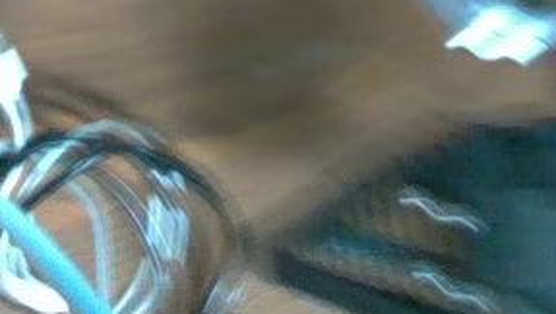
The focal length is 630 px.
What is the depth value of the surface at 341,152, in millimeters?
Roughly 375 millimeters
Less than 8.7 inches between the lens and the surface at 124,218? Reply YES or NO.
NO
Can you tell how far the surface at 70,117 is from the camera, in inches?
Roughly 11.3 inches
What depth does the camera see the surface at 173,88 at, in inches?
Roughly 12.7 inches
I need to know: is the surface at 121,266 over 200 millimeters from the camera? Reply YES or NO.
YES
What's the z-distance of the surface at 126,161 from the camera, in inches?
Roughly 11.8 inches
